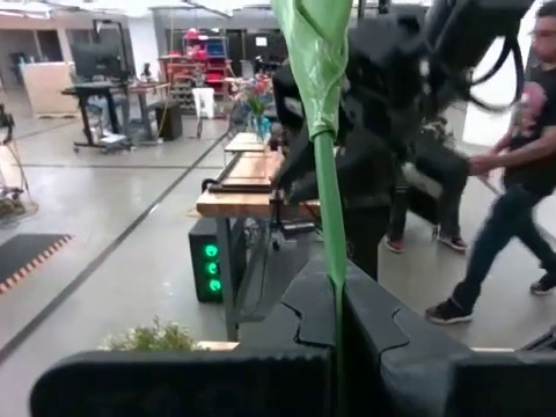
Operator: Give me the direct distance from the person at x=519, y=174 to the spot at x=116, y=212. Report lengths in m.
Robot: 3.341m
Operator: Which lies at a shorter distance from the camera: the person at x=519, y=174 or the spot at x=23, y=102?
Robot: the person at x=519, y=174
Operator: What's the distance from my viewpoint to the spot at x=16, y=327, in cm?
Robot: 219.4cm
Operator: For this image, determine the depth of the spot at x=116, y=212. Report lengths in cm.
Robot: 367.7cm
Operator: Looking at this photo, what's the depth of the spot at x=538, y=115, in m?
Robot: 1.562m
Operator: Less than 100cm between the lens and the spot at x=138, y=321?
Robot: no
